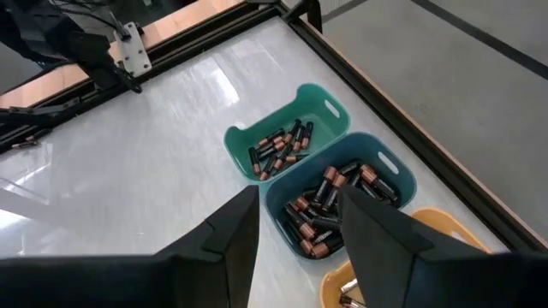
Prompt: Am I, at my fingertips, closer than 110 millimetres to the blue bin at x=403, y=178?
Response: Nope

